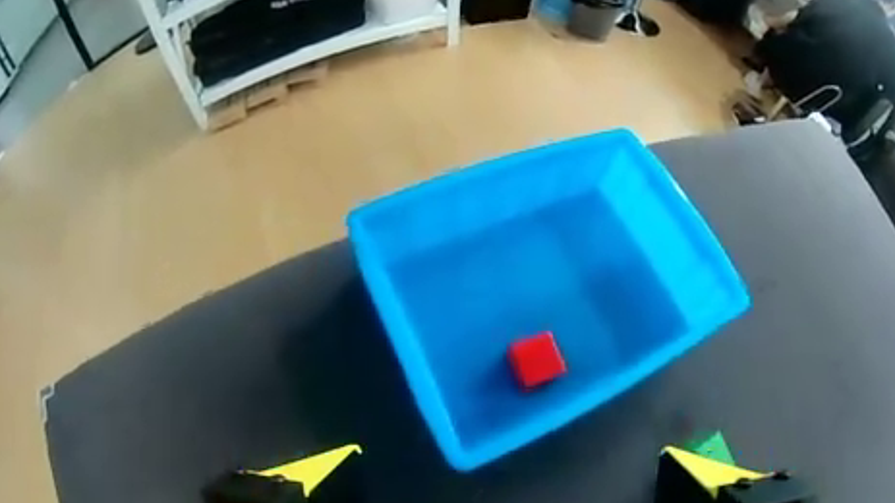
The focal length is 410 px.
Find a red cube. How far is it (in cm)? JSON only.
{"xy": [536, 356], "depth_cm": 25.5}
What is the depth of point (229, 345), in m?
0.263
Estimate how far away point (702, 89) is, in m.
1.633
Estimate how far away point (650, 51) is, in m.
1.690
